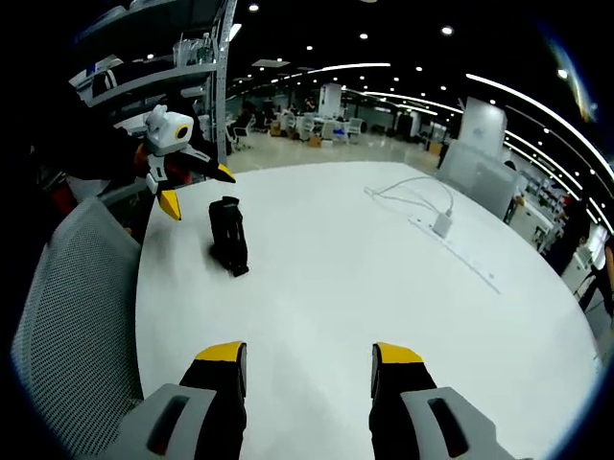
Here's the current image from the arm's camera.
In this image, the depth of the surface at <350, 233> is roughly 36.4 cm.
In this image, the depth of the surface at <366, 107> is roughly 440.8 cm.
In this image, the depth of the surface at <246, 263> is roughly 28.4 cm.
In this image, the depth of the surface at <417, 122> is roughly 416.1 cm.
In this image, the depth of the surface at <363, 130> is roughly 466.3 cm.
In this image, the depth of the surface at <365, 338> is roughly 21.0 cm.
